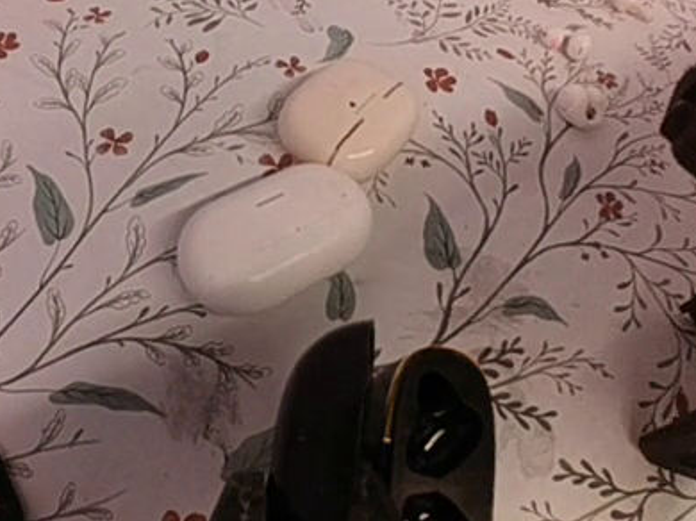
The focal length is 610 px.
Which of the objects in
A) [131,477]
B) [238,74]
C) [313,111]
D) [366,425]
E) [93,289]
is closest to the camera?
[366,425]

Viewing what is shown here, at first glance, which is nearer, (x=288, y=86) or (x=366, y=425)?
(x=366, y=425)

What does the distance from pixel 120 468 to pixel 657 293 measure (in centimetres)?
21.4

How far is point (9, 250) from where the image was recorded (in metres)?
0.184

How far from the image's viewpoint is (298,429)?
0.094m

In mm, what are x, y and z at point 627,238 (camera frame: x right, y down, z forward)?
(121, -7, 247)

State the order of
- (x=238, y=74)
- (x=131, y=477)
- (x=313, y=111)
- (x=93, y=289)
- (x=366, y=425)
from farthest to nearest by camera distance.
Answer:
(x=238, y=74) > (x=313, y=111) > (x=93, y=289) > (x=131, y=477) > (x=366, y=425)

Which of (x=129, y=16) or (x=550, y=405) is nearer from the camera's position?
(x=550, y=405)

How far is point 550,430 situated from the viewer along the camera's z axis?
198 mm

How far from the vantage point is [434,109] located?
25.7 centimetres

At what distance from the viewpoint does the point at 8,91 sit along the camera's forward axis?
0.212 m

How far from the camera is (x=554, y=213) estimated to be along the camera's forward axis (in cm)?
24.4

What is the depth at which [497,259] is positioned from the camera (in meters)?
0.226

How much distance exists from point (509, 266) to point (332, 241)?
0.248 ft

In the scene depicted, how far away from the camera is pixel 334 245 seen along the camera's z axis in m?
0.190

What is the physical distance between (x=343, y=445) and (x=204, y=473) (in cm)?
9.2

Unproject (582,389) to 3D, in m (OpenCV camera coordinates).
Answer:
(0.085, 0.048, 0.208)

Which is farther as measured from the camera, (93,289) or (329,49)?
(329,49)

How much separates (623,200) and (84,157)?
228mm

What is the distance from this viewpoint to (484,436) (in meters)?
0.112

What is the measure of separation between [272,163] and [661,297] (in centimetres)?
17.1

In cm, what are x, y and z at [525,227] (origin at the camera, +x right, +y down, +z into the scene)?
(7.1, -1.2, 23.7)

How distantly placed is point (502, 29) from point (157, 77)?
0.179m
